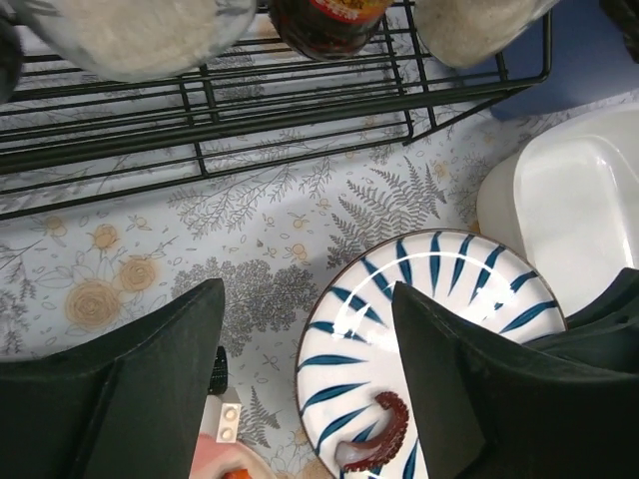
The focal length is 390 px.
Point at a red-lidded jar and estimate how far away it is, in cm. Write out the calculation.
Location: (320, 29)
Edge pixels: (277, 29), (375, 29)
Span in pixels = 375 − 277 = 98 px
Real span ≈ 5.3 cm
Distance = focal length × real span ÷ span in pixels = 390 × 5.3 ÷ 98 = 21.1 cm
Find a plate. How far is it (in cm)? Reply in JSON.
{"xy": [349, 361], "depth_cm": 26.8}
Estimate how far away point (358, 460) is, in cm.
26.6
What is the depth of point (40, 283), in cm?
30.0
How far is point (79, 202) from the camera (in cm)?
30.6
